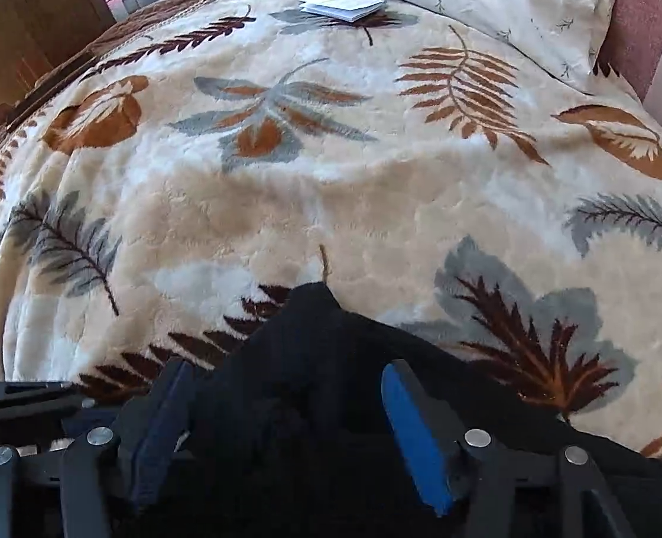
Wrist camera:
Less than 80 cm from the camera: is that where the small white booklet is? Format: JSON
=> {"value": true}
